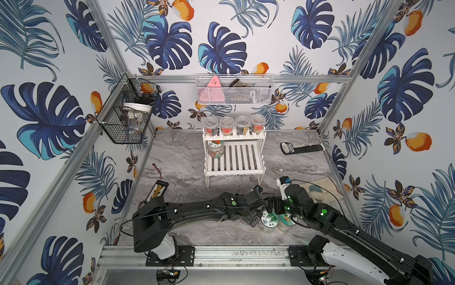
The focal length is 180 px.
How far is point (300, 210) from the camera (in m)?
0.58
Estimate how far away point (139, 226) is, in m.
0.46
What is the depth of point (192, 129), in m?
1.28
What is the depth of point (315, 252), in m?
0.66
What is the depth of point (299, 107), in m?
1.13
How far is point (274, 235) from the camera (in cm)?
82.0
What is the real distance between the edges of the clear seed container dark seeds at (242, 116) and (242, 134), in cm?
8.6
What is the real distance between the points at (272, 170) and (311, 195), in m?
0.24
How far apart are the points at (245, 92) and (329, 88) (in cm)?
49.4
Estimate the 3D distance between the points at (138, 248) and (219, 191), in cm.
55.8
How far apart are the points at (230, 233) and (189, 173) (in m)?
0.40
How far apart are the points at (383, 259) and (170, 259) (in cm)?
64.9
